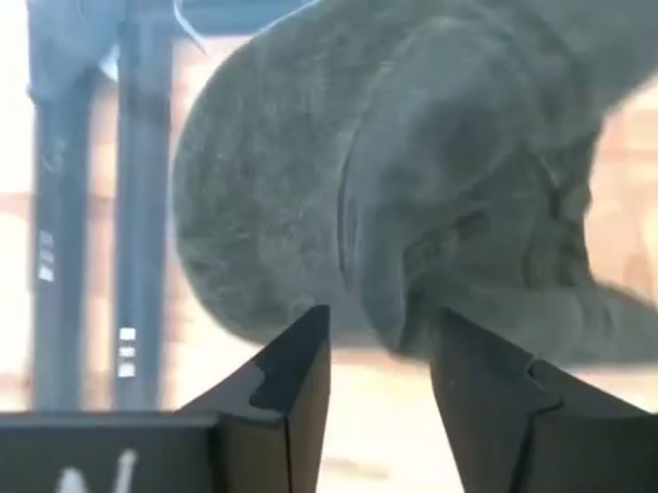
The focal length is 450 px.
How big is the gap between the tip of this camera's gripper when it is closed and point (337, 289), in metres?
0.120

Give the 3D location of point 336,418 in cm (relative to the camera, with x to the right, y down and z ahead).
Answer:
(0.4, 9.3, 23.9)

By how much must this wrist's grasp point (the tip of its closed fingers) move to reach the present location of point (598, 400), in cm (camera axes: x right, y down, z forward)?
(2.5, 0.1, -4.9)

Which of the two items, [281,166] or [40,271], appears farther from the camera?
[40,271]

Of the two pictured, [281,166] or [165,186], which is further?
[165,186]

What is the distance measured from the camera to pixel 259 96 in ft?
0.739

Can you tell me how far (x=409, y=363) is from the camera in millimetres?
231

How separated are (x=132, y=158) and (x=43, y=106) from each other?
6.8 centimetres

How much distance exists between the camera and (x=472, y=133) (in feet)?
0.664

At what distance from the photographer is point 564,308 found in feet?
0.670

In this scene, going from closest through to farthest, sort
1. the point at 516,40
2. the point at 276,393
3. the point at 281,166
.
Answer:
the point at 276,393, the point at 516,40, the point at 281,166

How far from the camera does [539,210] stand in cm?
20.7

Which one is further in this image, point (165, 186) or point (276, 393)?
point (165, 186)

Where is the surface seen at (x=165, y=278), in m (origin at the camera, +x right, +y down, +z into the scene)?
(-0.094, 0.019, 0.257)

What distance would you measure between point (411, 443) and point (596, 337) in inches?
4.16

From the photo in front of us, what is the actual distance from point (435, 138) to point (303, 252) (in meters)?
0.086

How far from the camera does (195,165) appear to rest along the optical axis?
0.235 meters

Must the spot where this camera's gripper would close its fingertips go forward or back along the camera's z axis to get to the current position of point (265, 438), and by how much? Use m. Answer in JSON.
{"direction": "back", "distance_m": 0.059}

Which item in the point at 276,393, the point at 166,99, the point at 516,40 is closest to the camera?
the point at 276,393

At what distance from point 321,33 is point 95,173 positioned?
0.155 metres

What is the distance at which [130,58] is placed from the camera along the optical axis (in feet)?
0.840

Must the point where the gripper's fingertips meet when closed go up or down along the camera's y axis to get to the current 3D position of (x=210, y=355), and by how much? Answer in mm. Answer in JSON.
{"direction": "down", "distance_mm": 42}

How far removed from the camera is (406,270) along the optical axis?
21.8 cm

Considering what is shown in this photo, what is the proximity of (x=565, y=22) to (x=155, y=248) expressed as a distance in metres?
0.237

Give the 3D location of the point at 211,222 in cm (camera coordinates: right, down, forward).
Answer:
(-6.2, -1.3, 23.8)

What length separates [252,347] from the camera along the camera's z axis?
24.9cm

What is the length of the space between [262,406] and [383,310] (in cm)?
16.7
